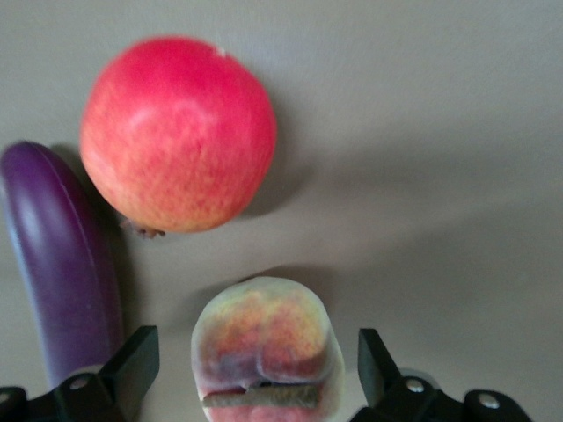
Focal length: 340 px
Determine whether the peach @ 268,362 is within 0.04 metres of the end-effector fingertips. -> Yep
